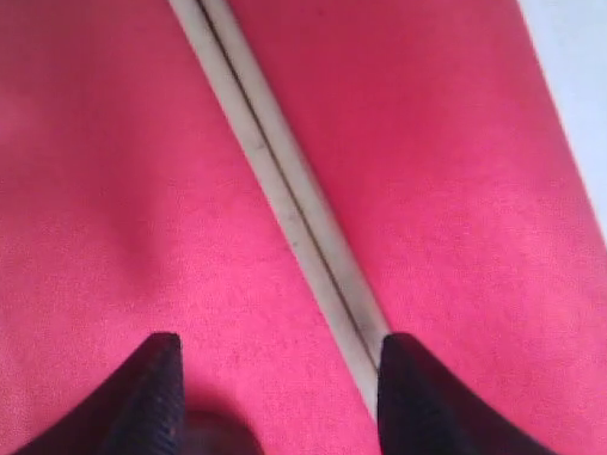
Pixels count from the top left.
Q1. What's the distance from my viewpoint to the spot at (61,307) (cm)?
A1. 14.1 cm

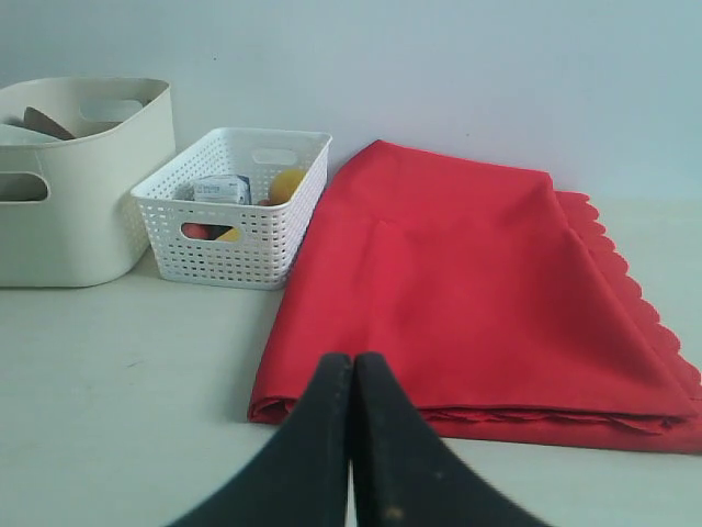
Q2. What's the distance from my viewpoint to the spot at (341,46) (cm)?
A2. 62.0 cm

